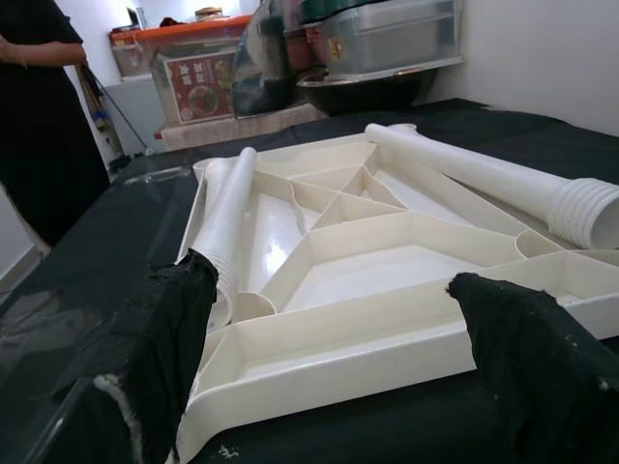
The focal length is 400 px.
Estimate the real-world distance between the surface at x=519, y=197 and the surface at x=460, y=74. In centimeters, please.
74 centimeters
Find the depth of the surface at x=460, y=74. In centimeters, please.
96 centimeters
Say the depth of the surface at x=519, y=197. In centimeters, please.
34 centimeters
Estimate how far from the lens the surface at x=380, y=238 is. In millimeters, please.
384 millimeters
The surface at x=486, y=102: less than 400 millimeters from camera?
No
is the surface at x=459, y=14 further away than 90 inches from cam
No
